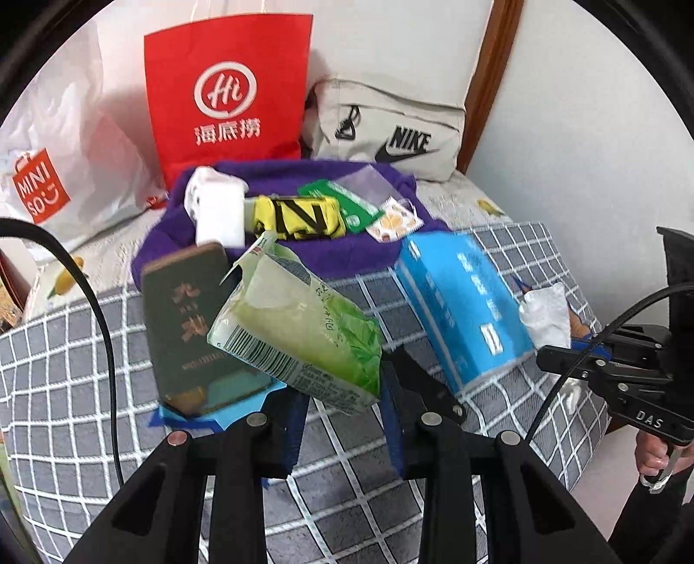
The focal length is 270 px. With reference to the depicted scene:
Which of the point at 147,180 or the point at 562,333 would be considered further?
the point at 147,180

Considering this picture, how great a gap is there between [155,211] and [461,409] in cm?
45.7

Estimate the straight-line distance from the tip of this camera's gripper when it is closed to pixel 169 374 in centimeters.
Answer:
10.7

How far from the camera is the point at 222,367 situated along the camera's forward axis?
146mm

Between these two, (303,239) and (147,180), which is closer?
(303,239)

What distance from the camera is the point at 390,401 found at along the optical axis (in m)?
0.096

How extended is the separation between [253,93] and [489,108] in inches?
24.06

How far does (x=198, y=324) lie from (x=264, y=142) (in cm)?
30.3

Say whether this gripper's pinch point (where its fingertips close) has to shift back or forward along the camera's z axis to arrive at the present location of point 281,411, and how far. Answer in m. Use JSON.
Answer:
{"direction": "back", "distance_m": 0.044}

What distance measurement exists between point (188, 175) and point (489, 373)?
439 millimetres

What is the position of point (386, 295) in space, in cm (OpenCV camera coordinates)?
(4.7, -0.6, 27.8)

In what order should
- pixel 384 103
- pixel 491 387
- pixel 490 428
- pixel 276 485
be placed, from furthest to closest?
pixel 384 103 → pixel 491 387 → pixel 490 428 → pixel 276 485

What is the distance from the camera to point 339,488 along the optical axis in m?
0.159

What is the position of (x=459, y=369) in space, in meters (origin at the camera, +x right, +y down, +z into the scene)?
(0.100, 0.058, 0.205)

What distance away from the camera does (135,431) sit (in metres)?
0.149

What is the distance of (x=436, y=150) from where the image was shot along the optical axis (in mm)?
424

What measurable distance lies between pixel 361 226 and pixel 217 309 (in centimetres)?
21.3

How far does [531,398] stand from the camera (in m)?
0.217

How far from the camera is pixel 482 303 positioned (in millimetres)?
214

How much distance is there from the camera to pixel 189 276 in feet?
0.584

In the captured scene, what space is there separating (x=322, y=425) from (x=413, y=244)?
7.29 inches

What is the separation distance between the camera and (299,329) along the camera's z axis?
89 millimetres

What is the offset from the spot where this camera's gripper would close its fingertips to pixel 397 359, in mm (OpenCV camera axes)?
(51, 19, 106)

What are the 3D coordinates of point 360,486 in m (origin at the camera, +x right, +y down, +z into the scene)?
(0.013, 0.137, 0.162)

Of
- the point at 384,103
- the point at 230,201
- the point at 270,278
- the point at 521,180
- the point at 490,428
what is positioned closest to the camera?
the point at 270,278

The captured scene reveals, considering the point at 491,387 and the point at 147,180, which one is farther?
the point at 147,180

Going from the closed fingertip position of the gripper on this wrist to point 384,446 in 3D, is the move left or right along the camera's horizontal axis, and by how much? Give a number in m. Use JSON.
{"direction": "right", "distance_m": 0.033}
